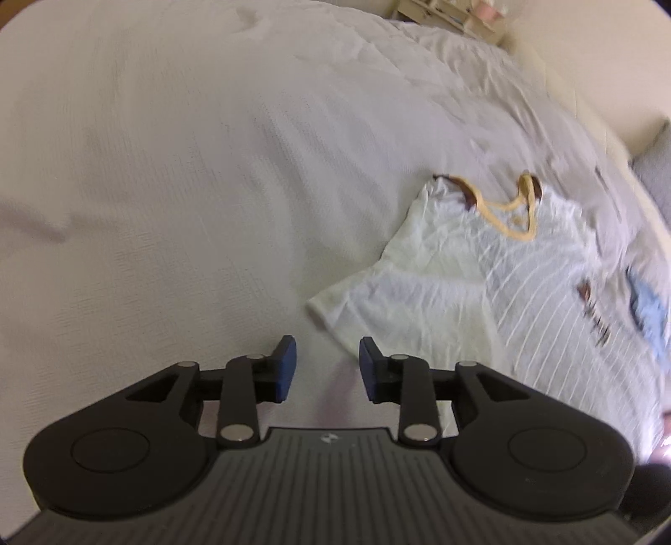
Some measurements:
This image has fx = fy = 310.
* **the white T-shirt at pixel (482,289) camera depth:** 26.9 centimetres
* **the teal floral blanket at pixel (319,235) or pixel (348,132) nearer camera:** not in this picture
